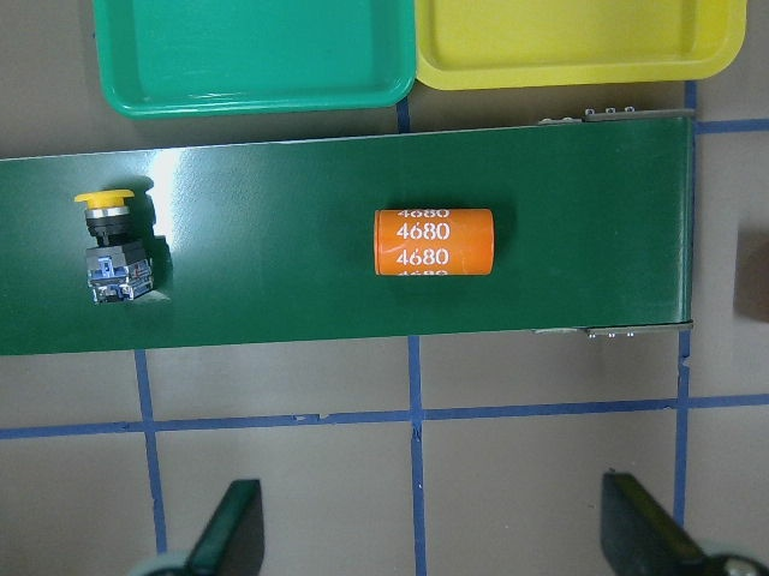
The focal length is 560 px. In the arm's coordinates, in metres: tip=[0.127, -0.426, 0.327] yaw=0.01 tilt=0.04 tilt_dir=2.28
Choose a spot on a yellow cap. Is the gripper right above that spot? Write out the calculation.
Yellow cap: at (108, 198)
Spot straight below the gripper: (413, 336)
Error right in the image ≈ -0.213 m
Error up in the image ≈ 0.107 m
Image right, in the arm's axes = (cos(yaw), sin(yaw)) = (cos(0.01), sin(0.01)) = (1.000, 0.010)
Image up, in the arm's axes = (-sin(yaw), cos(yaw)) = (-0.010, 1.000)
Move = error right × image right + error up × image up = -0.213 × (1.000, 0.010) + 0.107 × (-0.010, 1.000) = (-0.214, 0.105) m
Goal = tip + move = (0.127, -0.426) + (-0.214, 0.105) = (-0.087, -0.321) m
Distance to move = √((-0.214)² + 0.105²) = 0.238 m
Lined up (within 0.02 m)? 0.238 ≥ 0.02, so no
